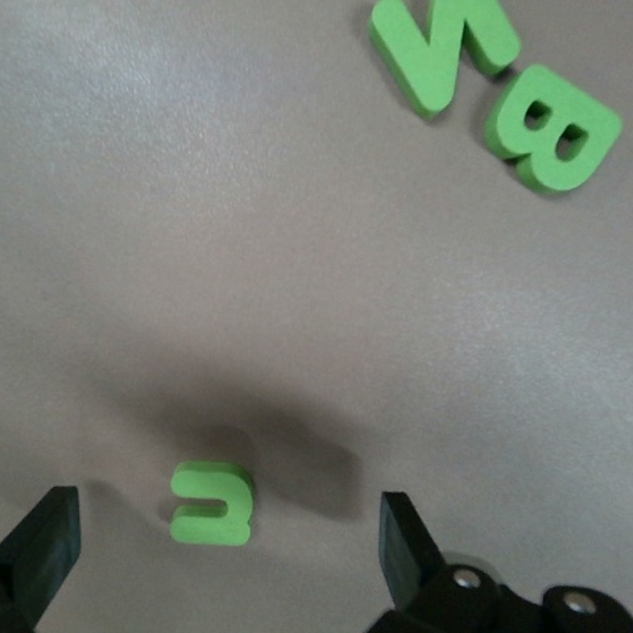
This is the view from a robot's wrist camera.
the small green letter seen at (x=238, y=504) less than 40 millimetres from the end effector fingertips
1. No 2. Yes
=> 2
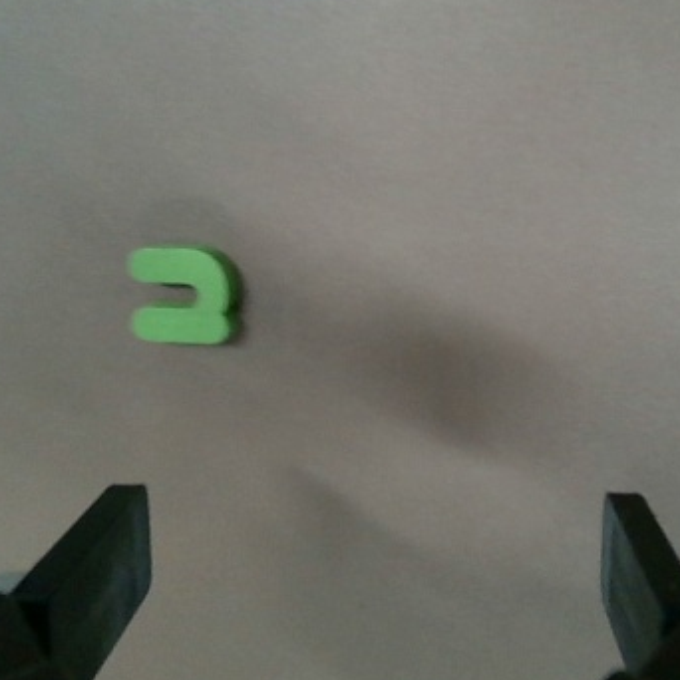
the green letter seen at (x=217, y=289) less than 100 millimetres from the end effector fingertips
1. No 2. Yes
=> 2
